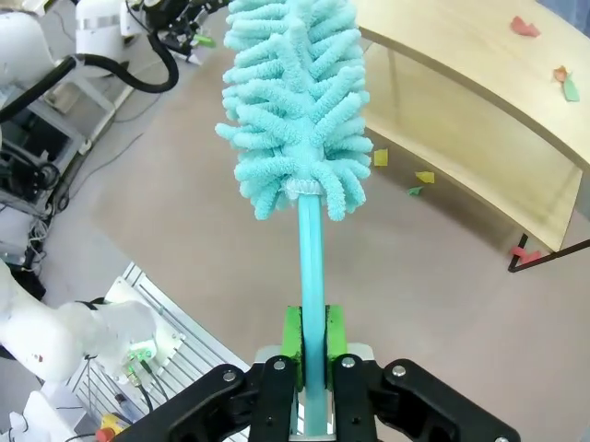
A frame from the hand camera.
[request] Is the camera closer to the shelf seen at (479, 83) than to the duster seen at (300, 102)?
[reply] no
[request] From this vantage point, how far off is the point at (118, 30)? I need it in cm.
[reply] 48.1 centimeters
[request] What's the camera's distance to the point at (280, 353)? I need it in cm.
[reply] 11.2 centimeters
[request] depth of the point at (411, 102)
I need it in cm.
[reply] 43.3 centimeters
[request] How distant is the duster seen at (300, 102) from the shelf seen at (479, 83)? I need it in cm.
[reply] 20.7 centimeters
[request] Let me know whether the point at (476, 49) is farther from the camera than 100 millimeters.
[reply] yes
